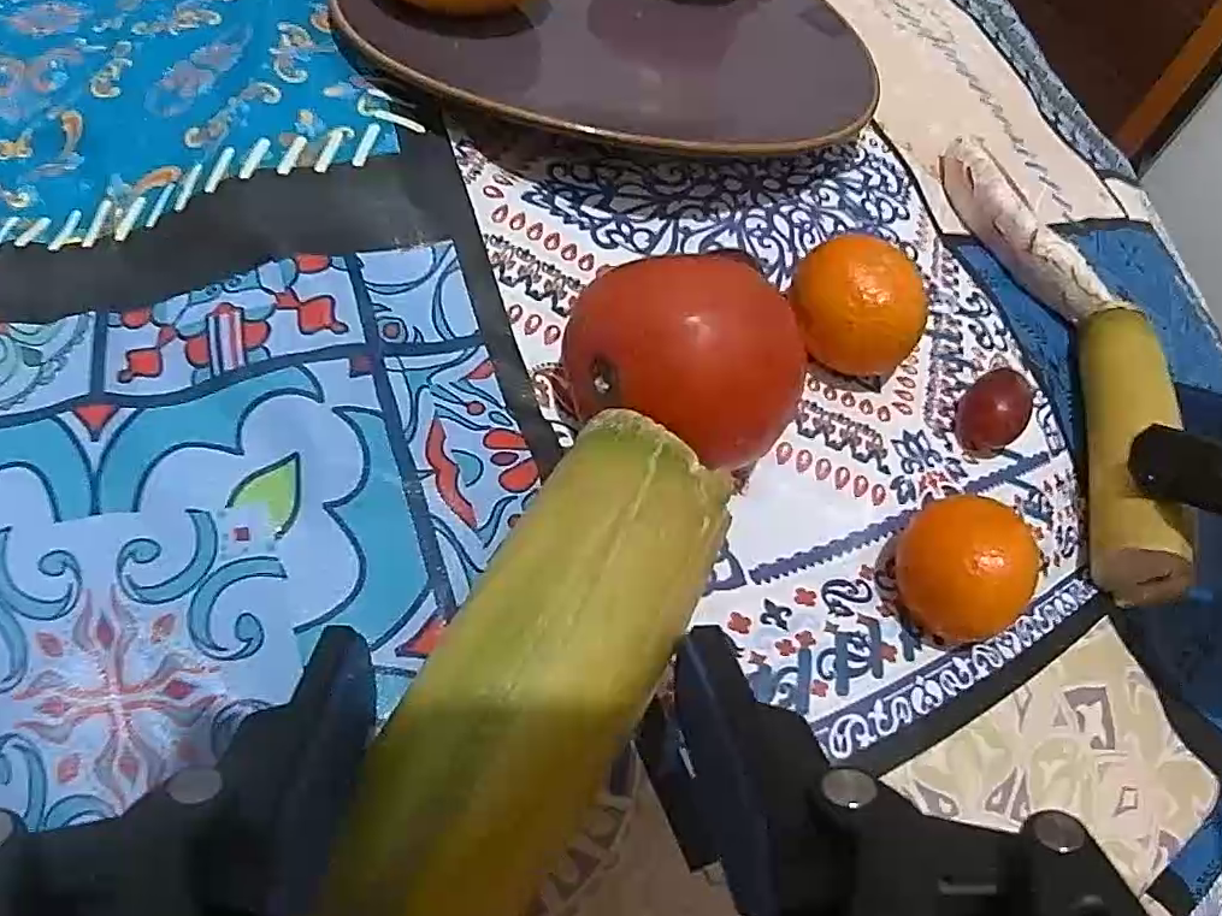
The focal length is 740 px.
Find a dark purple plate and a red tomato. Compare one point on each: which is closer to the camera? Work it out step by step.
Dark purple plate: pixel (685, 66), depth ≈ 22.7 cm
Red tomato: pixel (685, 355), depth ≈ 13.1 cm
Compare the depths: 13.1 < 22.7
Answer: red tomato
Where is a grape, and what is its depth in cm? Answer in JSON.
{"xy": [995, 409], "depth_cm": 16.6}
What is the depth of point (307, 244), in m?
0.170
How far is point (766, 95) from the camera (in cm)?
22.2
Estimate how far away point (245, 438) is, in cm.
14.7
